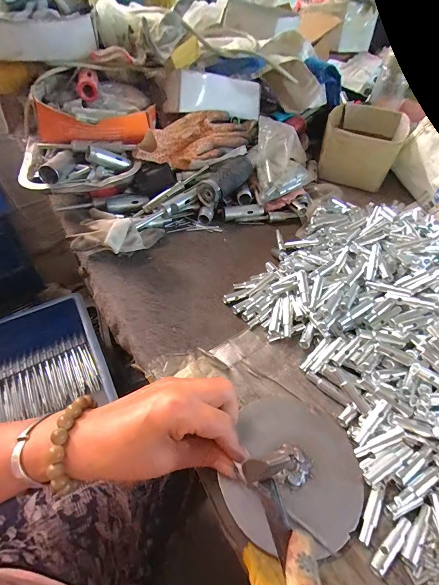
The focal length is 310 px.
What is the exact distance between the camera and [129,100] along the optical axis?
1.814 ft

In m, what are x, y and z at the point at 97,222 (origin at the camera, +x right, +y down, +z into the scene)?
(-0.172, -0.098, 0.436)

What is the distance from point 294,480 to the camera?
0.27 m

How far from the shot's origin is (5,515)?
383 millimetres

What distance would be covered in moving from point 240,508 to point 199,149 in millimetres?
519

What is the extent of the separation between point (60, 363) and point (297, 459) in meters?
0.55

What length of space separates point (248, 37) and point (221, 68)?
82mm

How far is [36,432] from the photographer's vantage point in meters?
0.25

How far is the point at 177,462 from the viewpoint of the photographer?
24.7 cm

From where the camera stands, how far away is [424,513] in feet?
0.87

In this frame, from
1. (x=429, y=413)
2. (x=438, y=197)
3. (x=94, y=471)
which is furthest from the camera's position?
(x=438, y=197)

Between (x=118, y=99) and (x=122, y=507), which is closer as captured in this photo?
(x=122, y=507)

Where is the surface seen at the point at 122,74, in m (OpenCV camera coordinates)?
(-0.187, -0.421, 0.597)

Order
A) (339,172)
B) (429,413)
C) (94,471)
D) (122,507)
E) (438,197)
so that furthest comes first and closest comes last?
(339,172)
(438,197)
(122,507)
(429,413)
(94,471)

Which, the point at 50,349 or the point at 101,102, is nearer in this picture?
the point at 101,102

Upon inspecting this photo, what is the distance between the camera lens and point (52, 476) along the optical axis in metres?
0.23

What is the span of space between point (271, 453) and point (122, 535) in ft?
0.75

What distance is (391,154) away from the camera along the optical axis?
0.56 meters

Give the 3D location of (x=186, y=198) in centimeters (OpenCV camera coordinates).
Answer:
(-5.5, -15.4, 50.5)

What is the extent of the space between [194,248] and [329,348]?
9.65 inches

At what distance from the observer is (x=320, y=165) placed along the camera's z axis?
0.62m

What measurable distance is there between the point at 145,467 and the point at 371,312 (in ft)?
0.94
